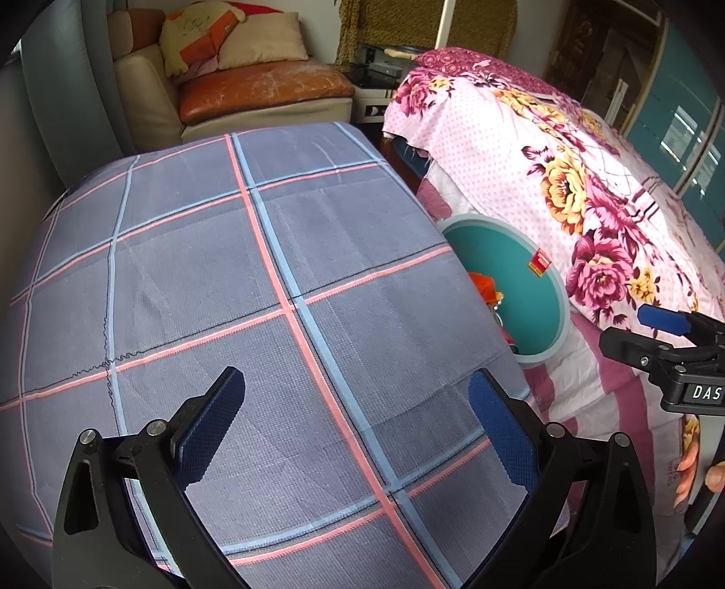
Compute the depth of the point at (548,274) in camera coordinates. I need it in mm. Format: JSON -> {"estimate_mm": 358}
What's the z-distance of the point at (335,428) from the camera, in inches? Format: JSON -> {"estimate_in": 6.5}
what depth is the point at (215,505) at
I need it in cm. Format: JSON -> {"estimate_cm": 12.5}
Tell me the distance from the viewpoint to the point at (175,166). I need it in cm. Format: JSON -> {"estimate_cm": 29.9}
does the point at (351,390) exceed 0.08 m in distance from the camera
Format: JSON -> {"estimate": true}
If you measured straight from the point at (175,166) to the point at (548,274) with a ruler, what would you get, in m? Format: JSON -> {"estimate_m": 0.573}
